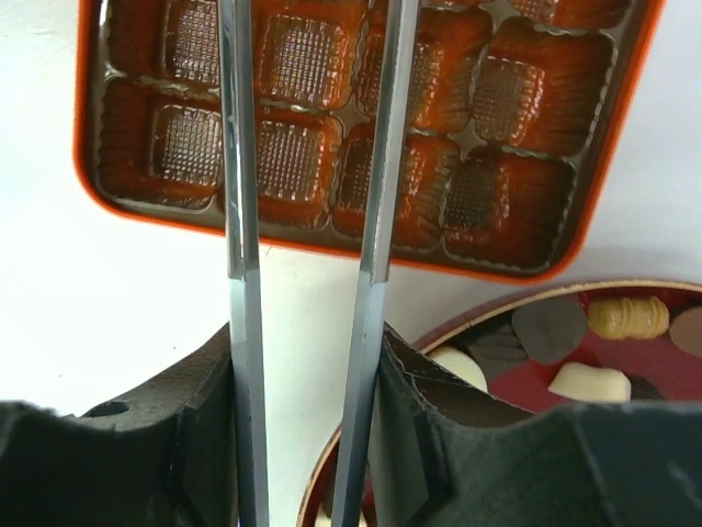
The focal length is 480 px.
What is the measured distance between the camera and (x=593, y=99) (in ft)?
0.566

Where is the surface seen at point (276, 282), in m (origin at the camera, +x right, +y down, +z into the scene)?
(-0.036, 0.009, 0.229)

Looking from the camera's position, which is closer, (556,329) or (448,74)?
(448,74)

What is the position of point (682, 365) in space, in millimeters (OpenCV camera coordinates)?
(169, 52, 256)

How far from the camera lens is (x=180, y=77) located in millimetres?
195

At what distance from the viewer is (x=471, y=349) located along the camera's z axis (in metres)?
0.229

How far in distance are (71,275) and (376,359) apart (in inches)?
7.12

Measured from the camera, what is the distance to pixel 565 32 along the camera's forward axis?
172mm

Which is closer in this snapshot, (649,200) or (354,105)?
(354,105)

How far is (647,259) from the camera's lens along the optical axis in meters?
0.245

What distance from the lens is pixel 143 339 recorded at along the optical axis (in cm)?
23.0

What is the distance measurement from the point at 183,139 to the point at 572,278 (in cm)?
19.6

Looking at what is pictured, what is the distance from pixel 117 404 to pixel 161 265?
15.8 centimetres

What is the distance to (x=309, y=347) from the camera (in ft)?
0.785

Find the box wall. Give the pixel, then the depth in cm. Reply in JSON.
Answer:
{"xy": [178, 214], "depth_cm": 16.5}

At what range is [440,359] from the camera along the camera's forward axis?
0.226m

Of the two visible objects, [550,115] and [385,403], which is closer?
[385,403]

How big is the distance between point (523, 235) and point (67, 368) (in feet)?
0.735
